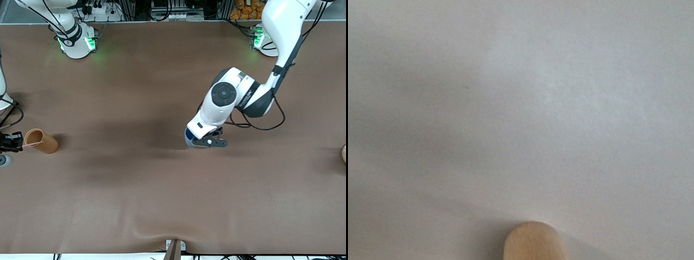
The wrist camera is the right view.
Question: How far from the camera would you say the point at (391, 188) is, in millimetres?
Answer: 475 mm

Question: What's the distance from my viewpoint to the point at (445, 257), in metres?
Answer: 0.492 m

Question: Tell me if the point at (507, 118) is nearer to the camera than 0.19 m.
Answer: No

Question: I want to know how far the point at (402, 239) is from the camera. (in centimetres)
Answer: 48.6 cm

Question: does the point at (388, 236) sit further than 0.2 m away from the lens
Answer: Yes

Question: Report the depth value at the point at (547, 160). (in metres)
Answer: 0.478 m

